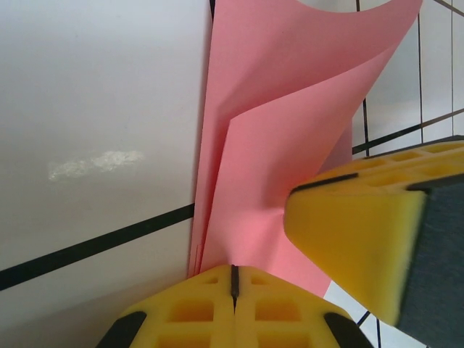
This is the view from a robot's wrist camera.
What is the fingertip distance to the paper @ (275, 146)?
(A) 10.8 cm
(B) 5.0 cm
B
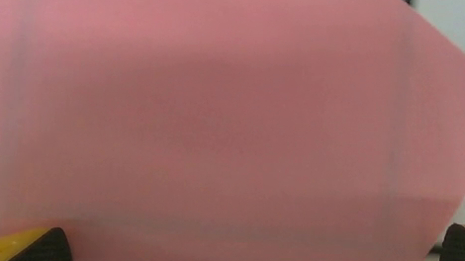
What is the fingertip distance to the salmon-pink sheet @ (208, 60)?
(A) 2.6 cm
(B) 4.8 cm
B
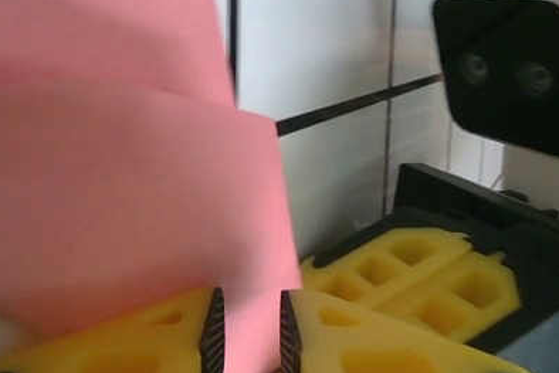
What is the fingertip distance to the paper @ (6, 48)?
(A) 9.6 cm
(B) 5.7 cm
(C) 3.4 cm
B
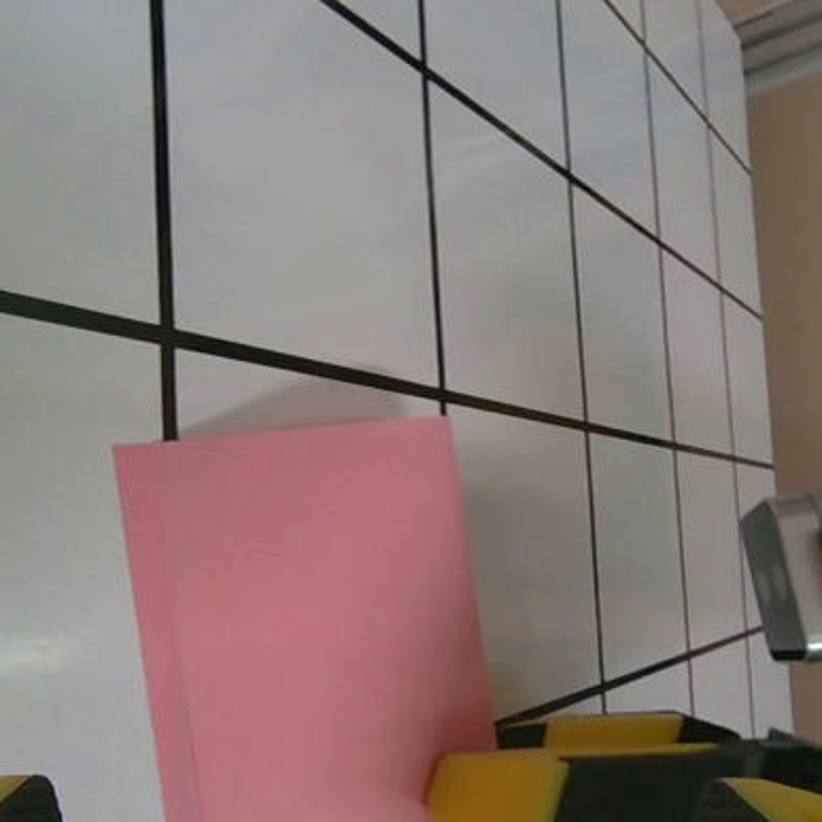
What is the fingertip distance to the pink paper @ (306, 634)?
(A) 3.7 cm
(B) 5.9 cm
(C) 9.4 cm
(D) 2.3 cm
C
